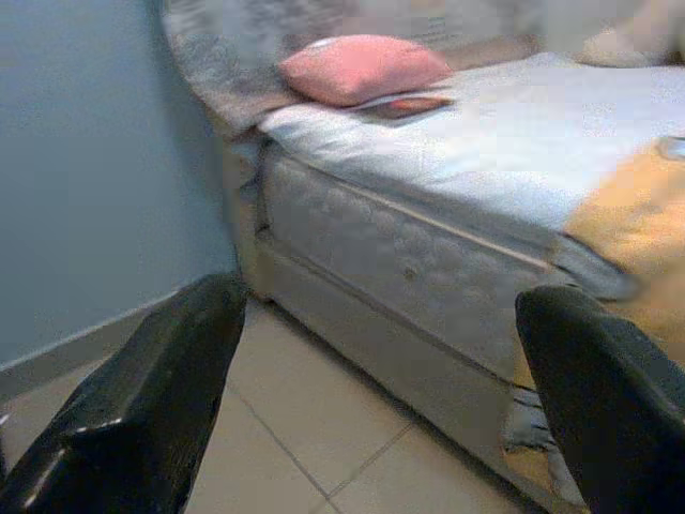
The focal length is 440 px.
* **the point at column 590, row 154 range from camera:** 0.66 metres.
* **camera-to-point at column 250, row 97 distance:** 0.98 metres.
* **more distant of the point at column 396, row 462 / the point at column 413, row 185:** The point at column 396, row 462.
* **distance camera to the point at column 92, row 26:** 0.87 metres.
